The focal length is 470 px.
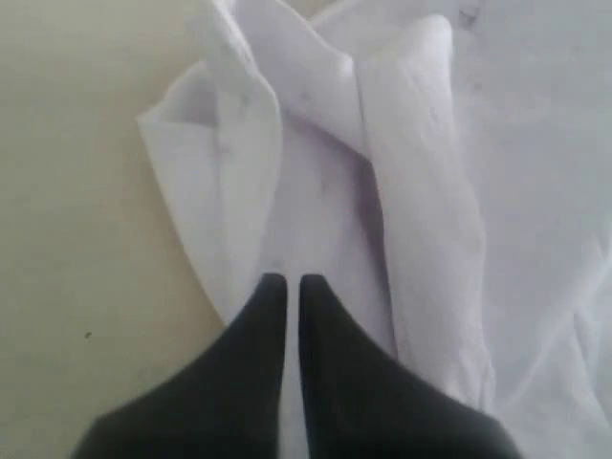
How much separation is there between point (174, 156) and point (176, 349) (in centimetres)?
7.0

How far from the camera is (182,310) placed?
0.175m

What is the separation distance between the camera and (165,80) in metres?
0.181

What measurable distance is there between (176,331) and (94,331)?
0.090 feet

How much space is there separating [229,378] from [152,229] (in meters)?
0.108

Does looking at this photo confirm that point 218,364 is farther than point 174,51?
No

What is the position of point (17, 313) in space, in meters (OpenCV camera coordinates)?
(-0.093, 0.034, 0.154)

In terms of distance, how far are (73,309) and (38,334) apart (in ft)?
0.040

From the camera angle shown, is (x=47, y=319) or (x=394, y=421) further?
(x=47, y=319)

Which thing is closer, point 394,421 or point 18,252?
point 394,421

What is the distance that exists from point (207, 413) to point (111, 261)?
4.59 inches

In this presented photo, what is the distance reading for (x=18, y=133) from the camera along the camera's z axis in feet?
0.522

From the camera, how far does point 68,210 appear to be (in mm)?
163

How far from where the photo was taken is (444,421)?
0.064 metres

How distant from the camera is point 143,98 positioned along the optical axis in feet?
0.580

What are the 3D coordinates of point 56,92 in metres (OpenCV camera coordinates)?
(-0.086, -0.040, 0.165)

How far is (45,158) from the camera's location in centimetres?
16.2

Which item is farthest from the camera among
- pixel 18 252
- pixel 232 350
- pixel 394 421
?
pixel 18 252

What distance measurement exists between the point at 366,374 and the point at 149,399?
0.112ft

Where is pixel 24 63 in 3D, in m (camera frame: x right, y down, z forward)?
(-0.095, -0.049, 0.162)

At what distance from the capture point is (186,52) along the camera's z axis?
0.185m

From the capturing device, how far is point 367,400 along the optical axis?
70 mm

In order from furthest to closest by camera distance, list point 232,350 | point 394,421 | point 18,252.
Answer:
point 18,252, point 232,350, point 394,421
